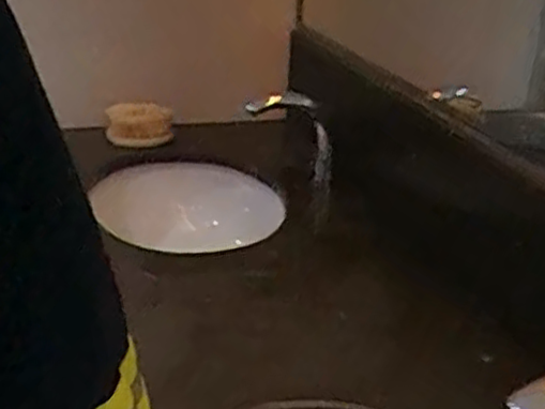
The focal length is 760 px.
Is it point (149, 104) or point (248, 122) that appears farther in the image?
point (149, 104)

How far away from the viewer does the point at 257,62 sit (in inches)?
55.42

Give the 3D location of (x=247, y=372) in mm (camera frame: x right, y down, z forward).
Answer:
(-27, 186, 838)

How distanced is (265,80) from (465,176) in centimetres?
50.1

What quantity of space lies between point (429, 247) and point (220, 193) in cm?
47.1

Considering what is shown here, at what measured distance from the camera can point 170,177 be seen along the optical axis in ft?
4.982

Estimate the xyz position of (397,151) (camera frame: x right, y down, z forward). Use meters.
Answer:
(0.187, -0.079, 1.138)

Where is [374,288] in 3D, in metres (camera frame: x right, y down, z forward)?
(0.170, 0.140, 1.269)

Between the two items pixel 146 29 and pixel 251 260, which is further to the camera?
pixel 146 29

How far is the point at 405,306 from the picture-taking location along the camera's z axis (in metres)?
1.241

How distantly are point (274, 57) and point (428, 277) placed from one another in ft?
1.660

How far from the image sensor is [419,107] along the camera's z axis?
42.72 inches

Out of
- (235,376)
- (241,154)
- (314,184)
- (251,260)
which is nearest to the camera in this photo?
(235,376)

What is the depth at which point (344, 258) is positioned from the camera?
4.329 ft

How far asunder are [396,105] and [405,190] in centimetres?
13.0

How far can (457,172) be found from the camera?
3.399ft

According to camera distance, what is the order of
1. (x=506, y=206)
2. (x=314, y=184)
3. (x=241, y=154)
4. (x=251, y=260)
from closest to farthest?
(x=506, y=206) → (x=251, y=260) → (x=314, y=184) → (x=241, y=154)

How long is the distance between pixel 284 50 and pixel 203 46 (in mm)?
167

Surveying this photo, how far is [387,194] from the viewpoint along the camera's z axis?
1.195m

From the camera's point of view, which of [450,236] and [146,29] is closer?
[450,236]

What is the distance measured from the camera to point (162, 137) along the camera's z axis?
159.1 centimetres

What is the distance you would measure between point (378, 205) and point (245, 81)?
351 millimetres

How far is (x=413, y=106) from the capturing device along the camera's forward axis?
3.592ft
